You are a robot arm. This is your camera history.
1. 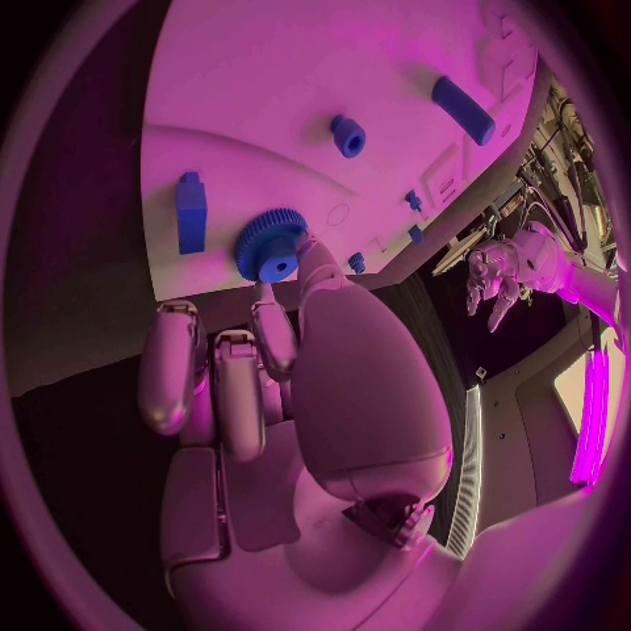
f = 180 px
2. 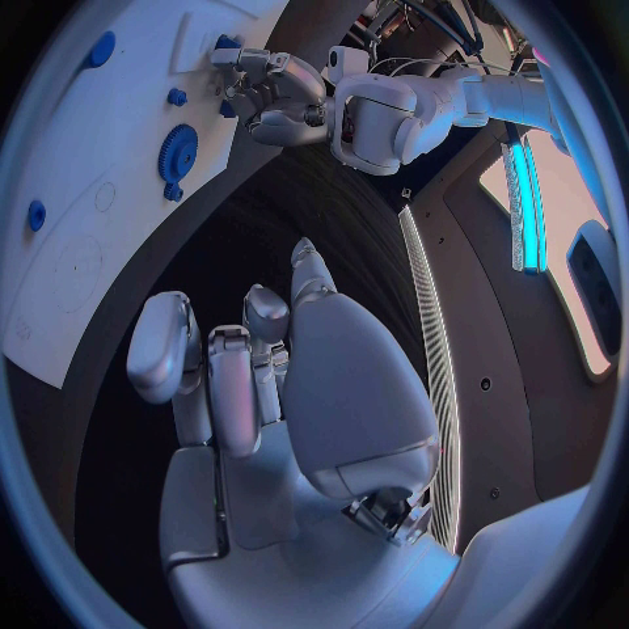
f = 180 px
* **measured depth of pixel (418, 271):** 188.9 centimetres
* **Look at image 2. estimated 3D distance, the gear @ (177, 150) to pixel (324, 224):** 107.5 centimetres
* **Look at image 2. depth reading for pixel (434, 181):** 206.7 centimetres
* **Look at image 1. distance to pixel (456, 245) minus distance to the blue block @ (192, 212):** 112.6 centimetres
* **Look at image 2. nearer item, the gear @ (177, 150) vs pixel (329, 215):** the gear @ (177, 150)
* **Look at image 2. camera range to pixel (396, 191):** 243.6 centimetres
